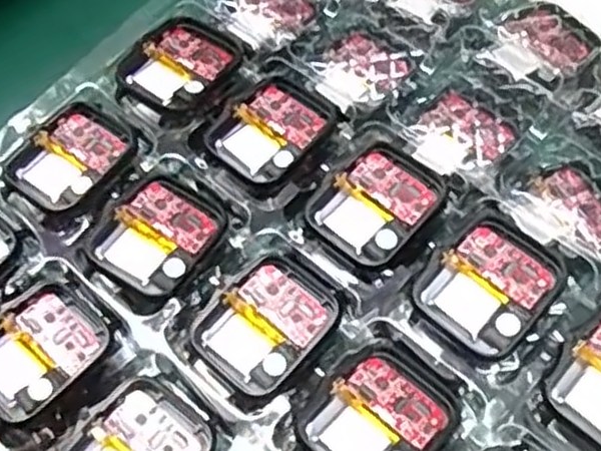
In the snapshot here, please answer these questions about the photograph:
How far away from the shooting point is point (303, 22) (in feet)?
1.038

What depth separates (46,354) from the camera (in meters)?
0.250

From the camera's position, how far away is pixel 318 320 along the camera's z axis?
0.811 feet

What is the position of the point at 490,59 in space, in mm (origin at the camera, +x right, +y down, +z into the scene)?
(74, -64, 295)

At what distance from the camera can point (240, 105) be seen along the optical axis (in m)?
0.289

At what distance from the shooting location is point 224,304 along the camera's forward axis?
25.2 centimetres

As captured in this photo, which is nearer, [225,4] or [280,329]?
[280,329]

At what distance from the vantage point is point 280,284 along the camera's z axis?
0.253 metres

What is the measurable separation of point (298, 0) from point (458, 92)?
0.267ft

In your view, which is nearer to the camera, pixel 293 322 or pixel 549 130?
pixel 293 322

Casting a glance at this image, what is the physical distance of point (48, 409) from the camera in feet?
0.787

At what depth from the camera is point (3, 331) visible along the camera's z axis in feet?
0.830

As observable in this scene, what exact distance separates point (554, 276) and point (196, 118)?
5.51 inches

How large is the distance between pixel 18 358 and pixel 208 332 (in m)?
0.062

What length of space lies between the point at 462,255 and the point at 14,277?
0.505 feet

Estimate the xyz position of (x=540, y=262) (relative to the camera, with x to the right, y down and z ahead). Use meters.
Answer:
(0.078, 0.012, 0.246)

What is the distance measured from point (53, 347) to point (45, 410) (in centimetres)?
2.1

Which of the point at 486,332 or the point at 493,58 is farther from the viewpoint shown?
the point at 493,58

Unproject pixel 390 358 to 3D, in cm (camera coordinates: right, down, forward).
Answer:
(2.8, 4.2, 23.9)

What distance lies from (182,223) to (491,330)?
0.364 ft

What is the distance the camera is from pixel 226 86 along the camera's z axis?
295mm

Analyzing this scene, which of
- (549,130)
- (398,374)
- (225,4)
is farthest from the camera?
(225,4)

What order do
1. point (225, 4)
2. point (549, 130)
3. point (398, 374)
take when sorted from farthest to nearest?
point (225, 4) > point (549, 130) > point (398, 374)
